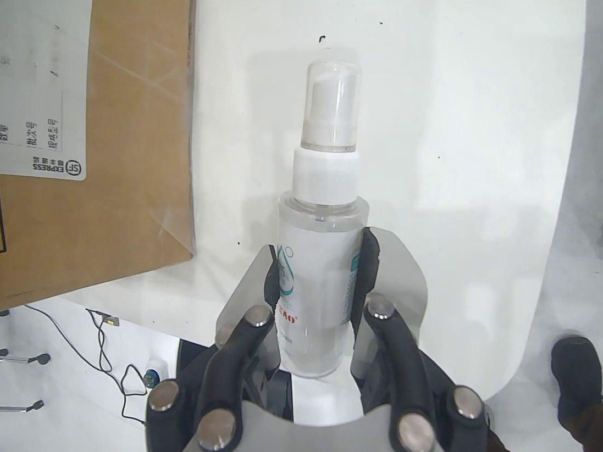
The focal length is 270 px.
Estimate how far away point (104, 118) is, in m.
0.128
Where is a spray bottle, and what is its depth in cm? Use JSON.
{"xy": [324, 216], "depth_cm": 9.7}
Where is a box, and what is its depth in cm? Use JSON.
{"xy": [55, 236], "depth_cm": 11.4}
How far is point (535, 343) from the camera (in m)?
0.662
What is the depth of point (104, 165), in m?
0.131
